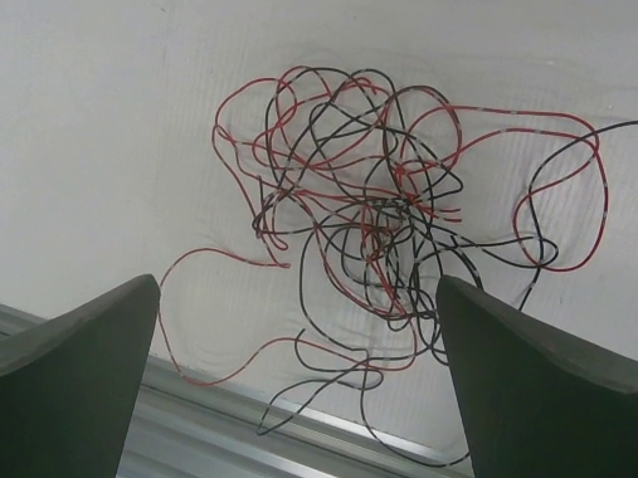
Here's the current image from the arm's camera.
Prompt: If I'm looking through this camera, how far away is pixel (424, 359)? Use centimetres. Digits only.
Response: 29

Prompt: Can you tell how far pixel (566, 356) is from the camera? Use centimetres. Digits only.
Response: 9

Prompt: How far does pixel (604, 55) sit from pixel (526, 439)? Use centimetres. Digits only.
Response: 22

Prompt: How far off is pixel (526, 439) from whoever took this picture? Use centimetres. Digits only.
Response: 9

